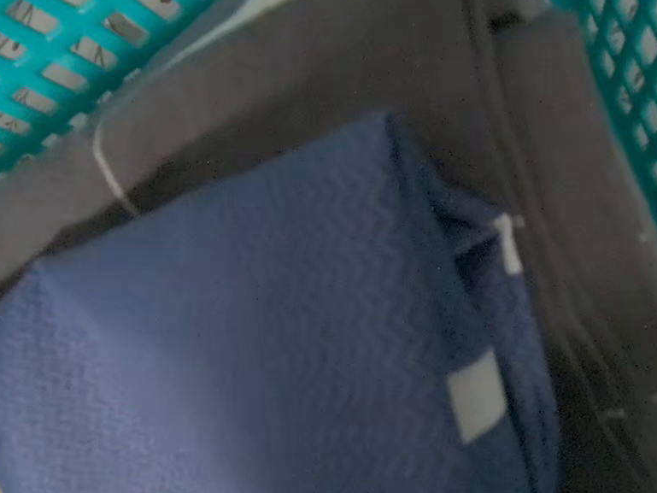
**What's the depth to the spot at (448, 14)?**
Somewhere near 90 millimetres.

**Report the depth value at the spot at (393, 2).**
About 96 millimetres.

**Need the camera-distance difference: the spot at (45, 135) minus the spot at (40, 381).**
Approximately 65 millimetres.

**how about the spot at (496, 202), is it farther than 40 millimetres from the camera
(Y/N)**
Y

**What's the depth to the spot at (106, 480)?**
Estimated at 108 millimetres.

**How far into the scene is the spot at (372, 55), counting from the camera?**
The camera is 97 millimetres from the spot at (372, 55).

